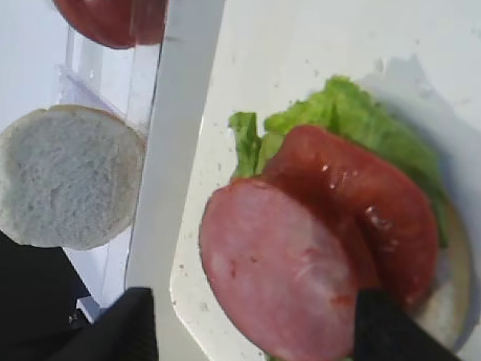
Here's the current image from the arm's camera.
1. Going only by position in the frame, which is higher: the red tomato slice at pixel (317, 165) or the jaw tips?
the red tomato slice at pixel (317, 165)
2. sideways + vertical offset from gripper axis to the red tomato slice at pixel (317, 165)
right by 1.8 cm, up by 2.6 cm
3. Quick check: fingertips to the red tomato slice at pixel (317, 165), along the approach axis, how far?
4.0 cm
